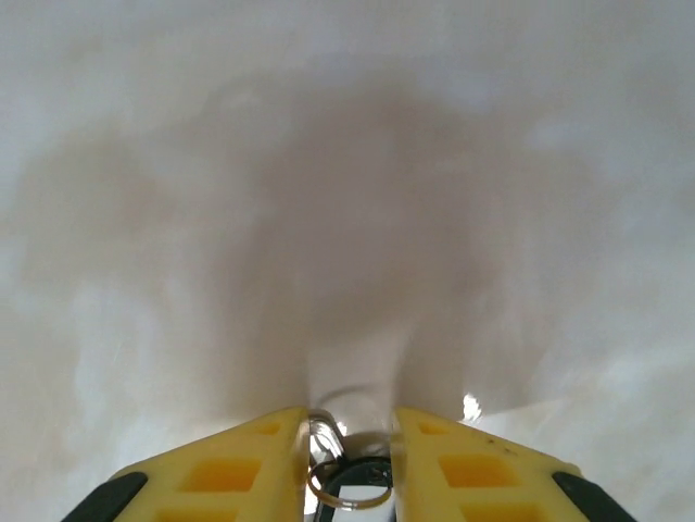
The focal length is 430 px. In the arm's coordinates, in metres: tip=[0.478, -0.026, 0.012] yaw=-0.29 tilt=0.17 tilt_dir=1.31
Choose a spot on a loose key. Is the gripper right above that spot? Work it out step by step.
Loose key: at (345, 487)
Where the gripper would land: (350, 420)
Gap right in the picture: about -0.001 m
Gap up in the picture: about -0.017 m
Picture right, in the arm's axes = (cos(yaw), sin(yaw)) = (cos(-0.29), sin(-0.29)) = (0.958, -0.286)
Picture up, in the arm's axes = (-sin(yaw), cos(yaw)) = (0.286, 0.958)
Move = gap right * picture right + gap up * picture up = -0.001 * (0.958, -0.286) + (-0.017) * (0.286, 0.958) = (-0.006, -0.016) m
New position = tip + move = (0.478, -0.026) + (-0.006, -0.016) = (0.472, -0.042) m
Distance to move = sqrt((-0.006)^2 + (-0.016)^2) = 0.017 m
Lined up (within 0.02 m)? 0.017 < 0.02, so yes
